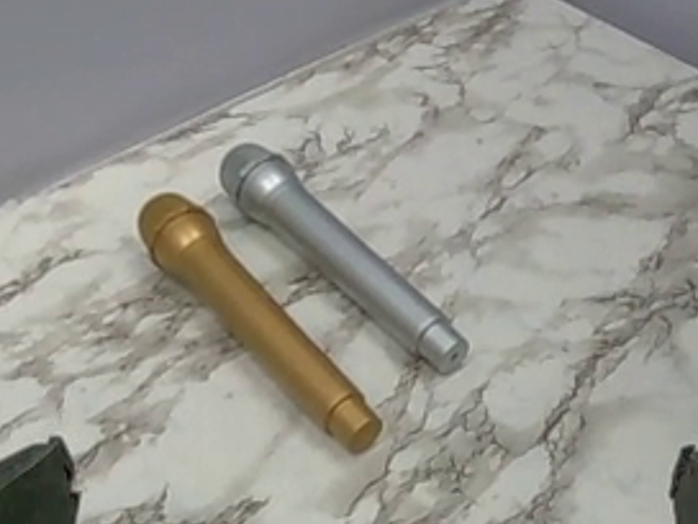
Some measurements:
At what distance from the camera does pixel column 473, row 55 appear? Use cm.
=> That's 90.2 centimeters.
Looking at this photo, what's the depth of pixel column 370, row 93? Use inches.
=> 33.8 inches from the camera.
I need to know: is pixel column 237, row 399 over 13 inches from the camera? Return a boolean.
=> true
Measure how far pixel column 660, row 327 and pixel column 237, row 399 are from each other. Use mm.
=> I get 278 millimeters.
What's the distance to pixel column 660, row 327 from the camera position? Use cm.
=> About 64.9 centimeters.
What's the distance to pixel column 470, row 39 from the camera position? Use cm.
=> Roughly 92.1 centimeters.
